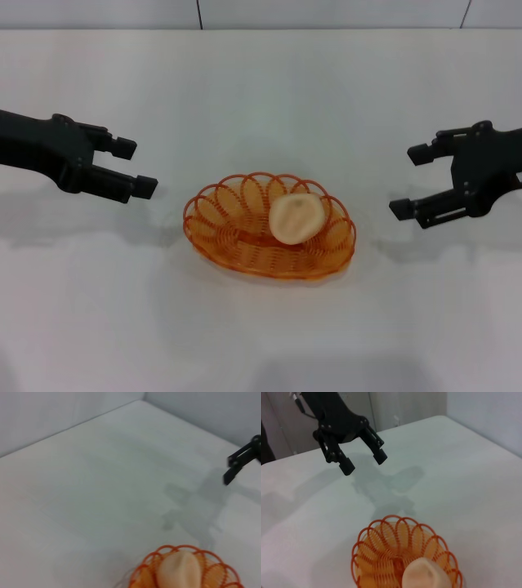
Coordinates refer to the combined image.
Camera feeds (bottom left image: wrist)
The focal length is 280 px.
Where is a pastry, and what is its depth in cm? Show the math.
Location: (179, 576)
Endpoints: (156, 577), (201, 577)
Apparent span = 201 - 156 = 45 px
True span ≈ 5.2 cm
Depth = focal length * true span / apparent span = 280 * 5.2 / 45 = 32.4 cm
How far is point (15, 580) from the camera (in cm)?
33.1
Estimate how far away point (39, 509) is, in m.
0.425
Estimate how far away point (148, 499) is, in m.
0.519
